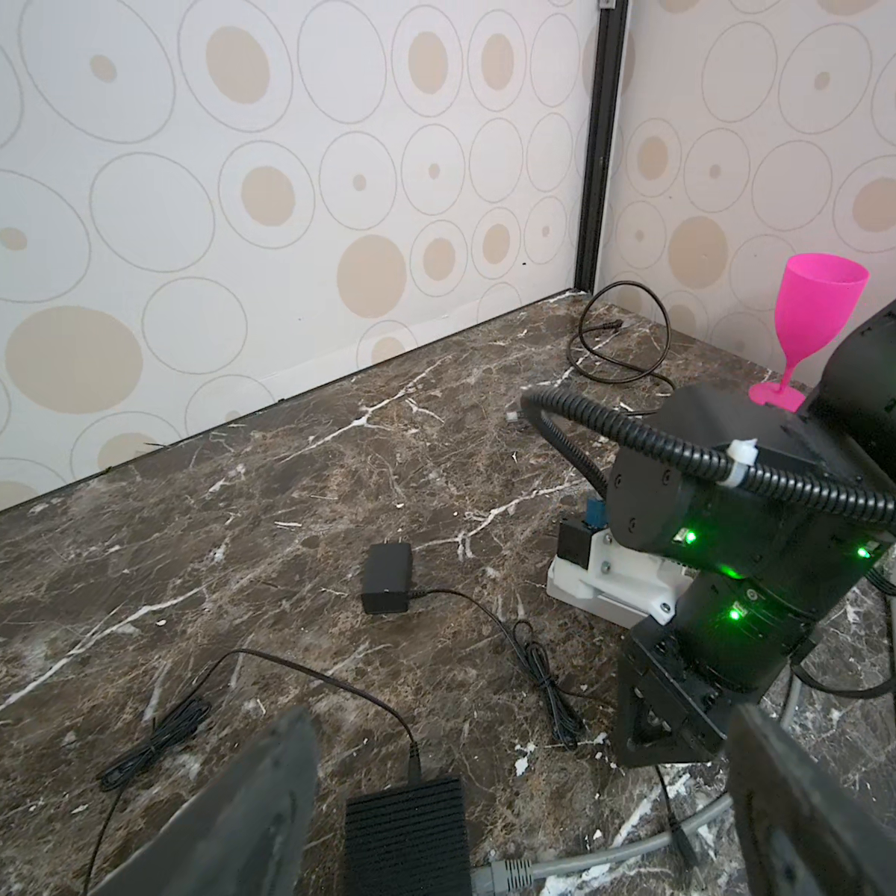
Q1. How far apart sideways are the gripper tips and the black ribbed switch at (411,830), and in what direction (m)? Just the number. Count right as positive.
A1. -0.059

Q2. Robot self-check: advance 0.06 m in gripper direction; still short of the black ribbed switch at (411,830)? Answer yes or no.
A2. Yes

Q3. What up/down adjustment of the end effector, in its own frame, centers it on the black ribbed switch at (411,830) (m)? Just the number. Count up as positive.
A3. -0.212

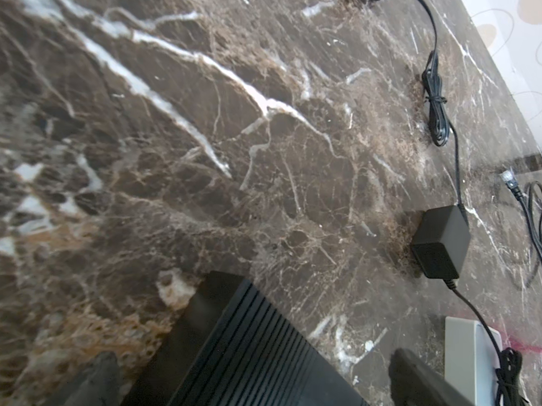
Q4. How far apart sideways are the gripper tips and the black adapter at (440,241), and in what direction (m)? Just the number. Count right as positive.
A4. +0.145

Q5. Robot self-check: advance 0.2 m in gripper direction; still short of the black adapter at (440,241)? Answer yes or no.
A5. No

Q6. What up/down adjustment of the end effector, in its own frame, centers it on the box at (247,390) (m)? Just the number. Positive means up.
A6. -0.010

